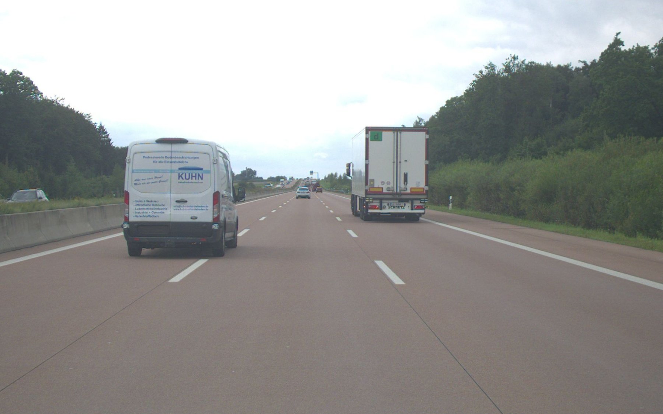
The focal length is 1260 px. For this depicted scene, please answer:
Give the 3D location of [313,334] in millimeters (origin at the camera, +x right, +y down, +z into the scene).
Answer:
(-182, 1282, 12840)

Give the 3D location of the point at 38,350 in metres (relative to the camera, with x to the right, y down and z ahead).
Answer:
(-2.67, 1.30, 11.50)

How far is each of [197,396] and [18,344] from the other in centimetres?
340

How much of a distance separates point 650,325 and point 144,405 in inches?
278

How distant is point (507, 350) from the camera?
38.8 ft

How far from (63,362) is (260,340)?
7.38 feet

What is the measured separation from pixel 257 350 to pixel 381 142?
3948 cm

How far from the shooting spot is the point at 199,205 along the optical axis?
23.4 m

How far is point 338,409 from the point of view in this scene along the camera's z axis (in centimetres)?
861

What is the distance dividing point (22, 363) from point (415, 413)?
3.80 m

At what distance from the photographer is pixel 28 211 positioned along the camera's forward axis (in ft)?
99.7

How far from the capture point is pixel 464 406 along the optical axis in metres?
8.78

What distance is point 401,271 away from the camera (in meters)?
22.0

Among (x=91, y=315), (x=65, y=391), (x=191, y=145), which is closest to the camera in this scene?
(x=65, y=391)

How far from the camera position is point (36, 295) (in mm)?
16827

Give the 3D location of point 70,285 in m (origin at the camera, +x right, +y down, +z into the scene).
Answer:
(-3.84, 1.15, 18.54)

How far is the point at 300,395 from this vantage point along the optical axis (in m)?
9.13

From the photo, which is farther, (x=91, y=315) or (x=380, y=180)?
(x=380, y=180)

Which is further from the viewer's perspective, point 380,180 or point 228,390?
point 380,180

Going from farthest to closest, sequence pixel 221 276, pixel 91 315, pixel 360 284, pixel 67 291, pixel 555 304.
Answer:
pixel 221 276, pixel 360 284, pixel 67 291, pixel 555 304, pixel 91 315

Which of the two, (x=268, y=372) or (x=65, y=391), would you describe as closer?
(x=65, y=391)

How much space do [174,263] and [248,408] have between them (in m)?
15.3

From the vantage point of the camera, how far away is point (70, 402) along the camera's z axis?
28.8ft
